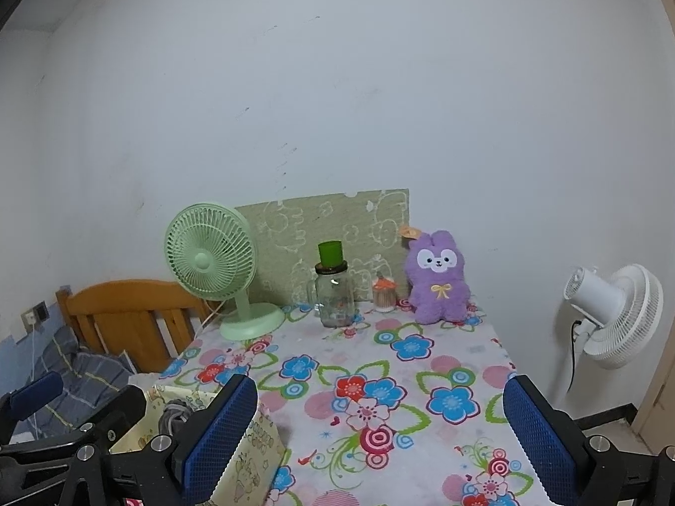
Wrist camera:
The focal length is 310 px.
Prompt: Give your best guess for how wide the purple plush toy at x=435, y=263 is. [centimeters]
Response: About 12.2 cm.

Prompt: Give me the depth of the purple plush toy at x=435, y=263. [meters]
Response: Roughly 0.678 m from the viewpoint.

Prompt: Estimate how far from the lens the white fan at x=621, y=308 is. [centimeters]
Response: It's 59.1 cm away.

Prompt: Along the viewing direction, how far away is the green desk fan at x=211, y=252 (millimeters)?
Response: 539 mm, roughly.

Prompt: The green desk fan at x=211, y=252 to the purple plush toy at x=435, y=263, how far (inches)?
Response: Straight line: 18.8 in.

